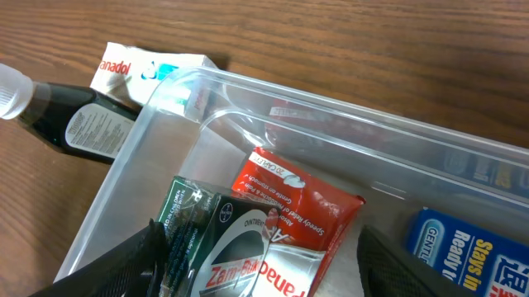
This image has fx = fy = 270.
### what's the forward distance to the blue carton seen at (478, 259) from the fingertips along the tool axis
The blue carton seen at (478, 259) is 1.4 centimeters ahead.

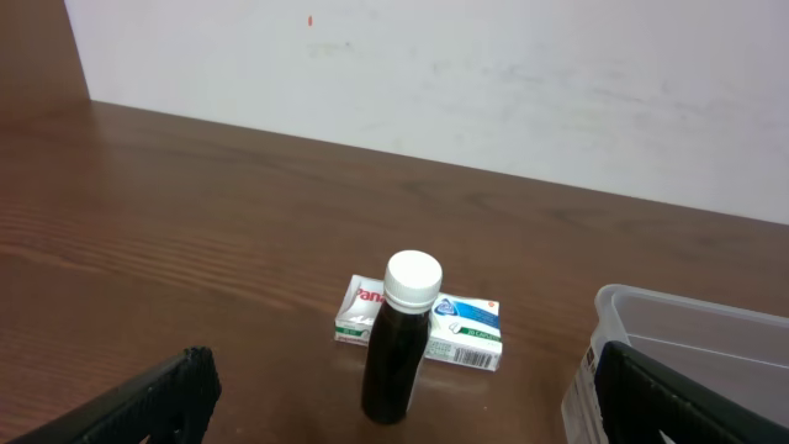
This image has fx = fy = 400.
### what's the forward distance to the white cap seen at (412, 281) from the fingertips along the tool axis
The white cap seen at (412, 281) is 9.9 centimeters ahead.

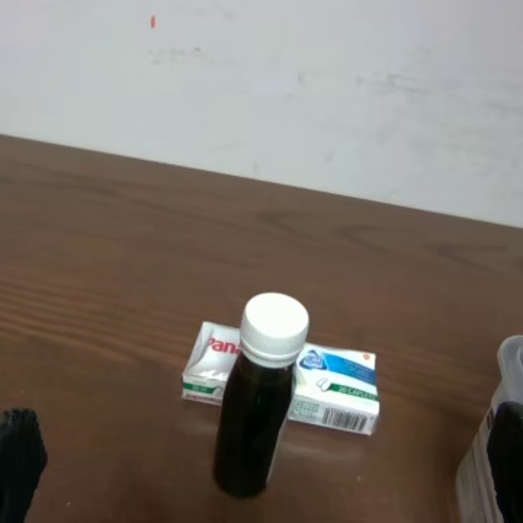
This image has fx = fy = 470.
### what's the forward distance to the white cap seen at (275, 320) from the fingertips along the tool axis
The white cap seen at (275, 320) is 10.6 centimeters ahead.

